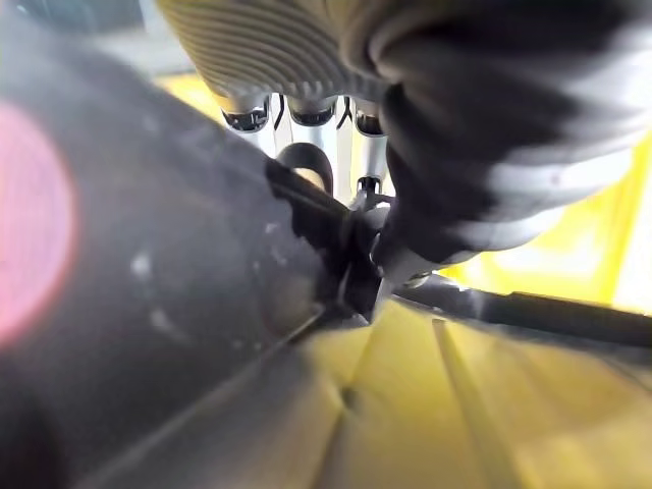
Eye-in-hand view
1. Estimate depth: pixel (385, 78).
7.6 cm
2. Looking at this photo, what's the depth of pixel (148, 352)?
9.2 cm
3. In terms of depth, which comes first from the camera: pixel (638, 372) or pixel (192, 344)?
pixel (192, 344)
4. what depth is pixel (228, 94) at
9.6 cm
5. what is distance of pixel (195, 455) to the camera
8.2 cm
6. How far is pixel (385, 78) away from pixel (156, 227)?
7.6 cm
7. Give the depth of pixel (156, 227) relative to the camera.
9.6 cm
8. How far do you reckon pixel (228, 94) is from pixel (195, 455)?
10.1 cm
